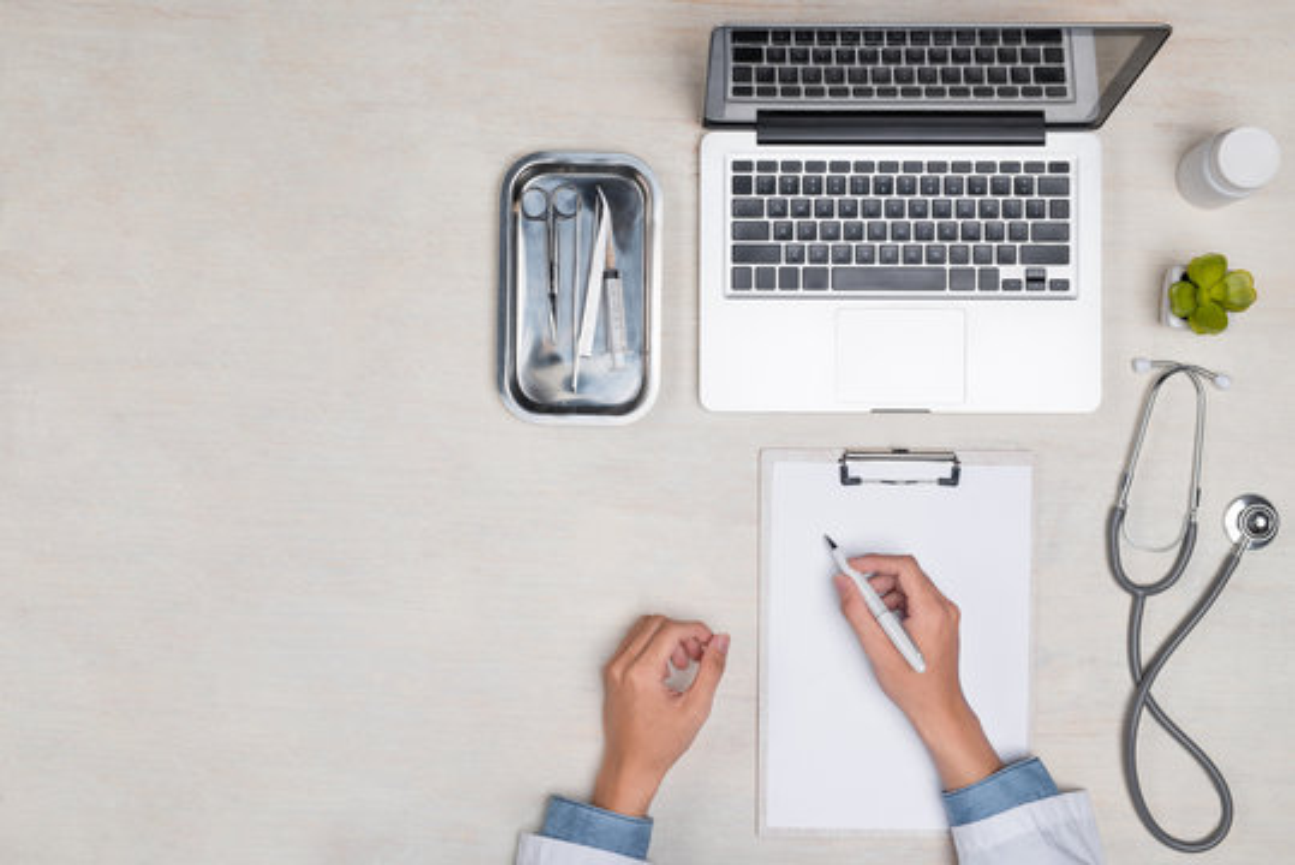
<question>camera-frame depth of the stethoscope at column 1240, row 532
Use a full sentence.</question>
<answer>The distance from the camera to the stethoscope at column 1240, row 532 is 116 cm.</answer>
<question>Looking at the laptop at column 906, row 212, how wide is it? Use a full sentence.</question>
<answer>The laptop at column 906, row 212 is roughly 35 cm across.</answer>
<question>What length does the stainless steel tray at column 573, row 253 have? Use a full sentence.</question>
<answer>The longest measurement of the stainless steel tray at column 573, row 253 is around 22 cm.</answer>
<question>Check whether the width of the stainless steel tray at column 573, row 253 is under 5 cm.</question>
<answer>nope</answer>
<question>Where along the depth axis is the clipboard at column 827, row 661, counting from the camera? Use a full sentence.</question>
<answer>The clipboard at column 827, row 661 appears at a camera distance of 116 cm.</answer>
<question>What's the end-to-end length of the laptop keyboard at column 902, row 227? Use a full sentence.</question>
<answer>The true length of the laptop keyboard at column 902, row 227, not its pixel size, is 27 cm.</answer>
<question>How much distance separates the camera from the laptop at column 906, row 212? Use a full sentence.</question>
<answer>The distance between the lens and the laptop at column 906, row 212 is 114 cm.</answer>
